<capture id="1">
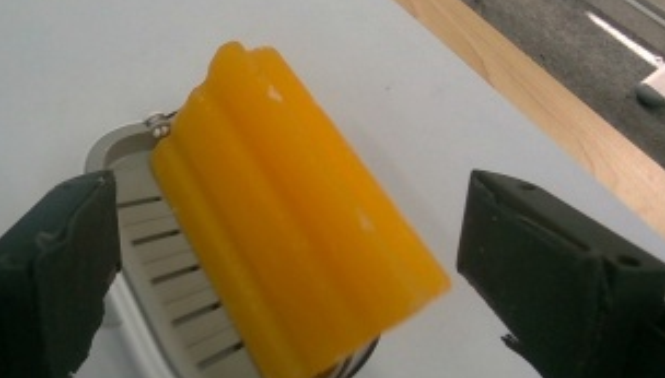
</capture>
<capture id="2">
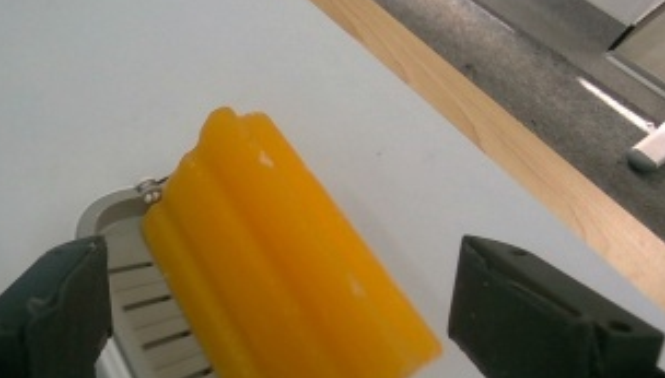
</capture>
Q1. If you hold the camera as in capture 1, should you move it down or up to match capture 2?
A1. up

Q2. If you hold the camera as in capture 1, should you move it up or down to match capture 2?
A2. up

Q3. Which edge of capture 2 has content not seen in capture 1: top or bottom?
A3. top

